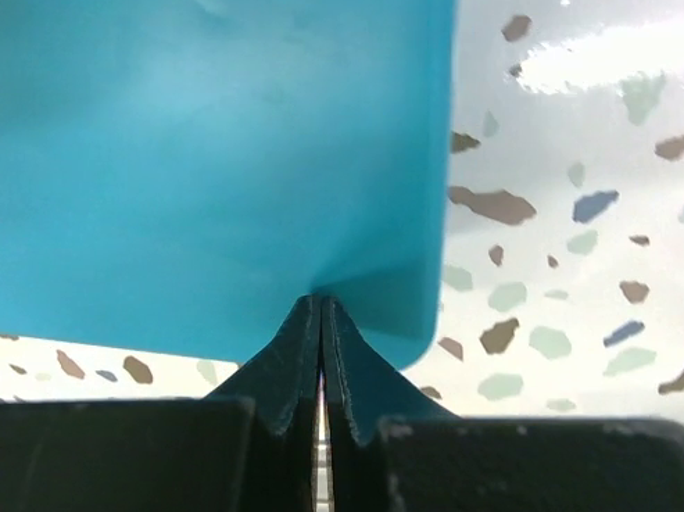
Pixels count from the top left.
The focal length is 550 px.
(1) What distance is pixel (9, 92) from the camera at? Give it in centimeters.
Solution: 14.2 cm
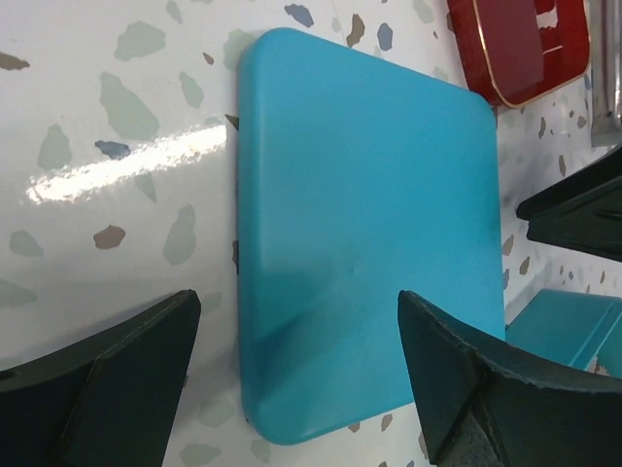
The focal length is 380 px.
(2) What distance is pixel (350, 241) from the camera at? Give it in centimeters.
Solution: 18.0 cm
